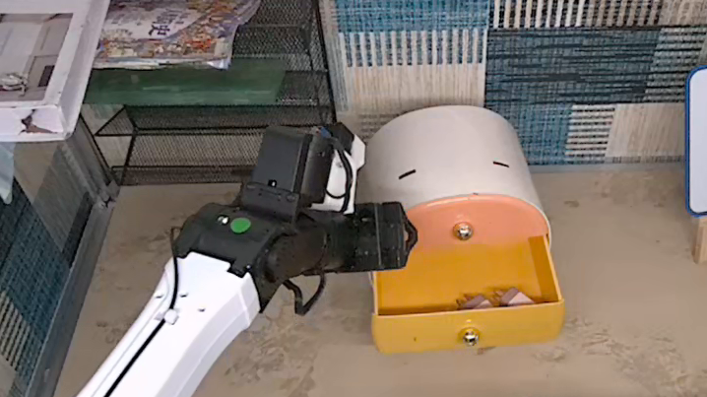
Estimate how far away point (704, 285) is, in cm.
109.2
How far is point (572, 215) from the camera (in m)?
1.185
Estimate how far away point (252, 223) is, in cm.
57.4
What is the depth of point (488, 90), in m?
1.158
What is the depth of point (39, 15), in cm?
80.2
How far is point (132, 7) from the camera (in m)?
0.932
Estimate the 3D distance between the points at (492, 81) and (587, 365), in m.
0.450
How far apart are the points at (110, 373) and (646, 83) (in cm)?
92.6
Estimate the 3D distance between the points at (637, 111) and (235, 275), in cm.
84.0
